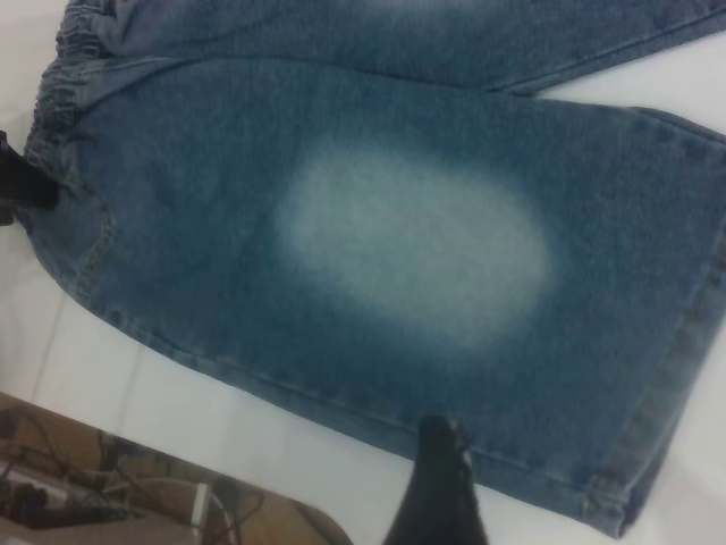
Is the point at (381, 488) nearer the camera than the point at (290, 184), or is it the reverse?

The point at (381, 488).

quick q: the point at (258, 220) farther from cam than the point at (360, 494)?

Yes.

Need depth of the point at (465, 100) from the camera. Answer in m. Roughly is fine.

0.40 m.

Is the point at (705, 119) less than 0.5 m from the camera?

Yes.

